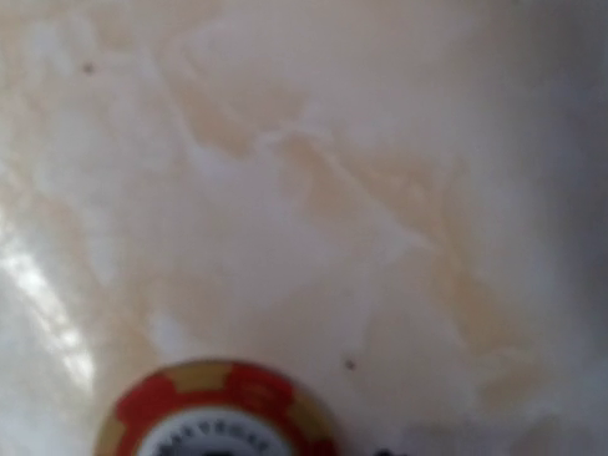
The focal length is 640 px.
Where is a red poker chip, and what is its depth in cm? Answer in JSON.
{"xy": [203, 406], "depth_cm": 9.2}
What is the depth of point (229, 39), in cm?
8.9
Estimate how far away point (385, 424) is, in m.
0.097
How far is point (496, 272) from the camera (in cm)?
9.4
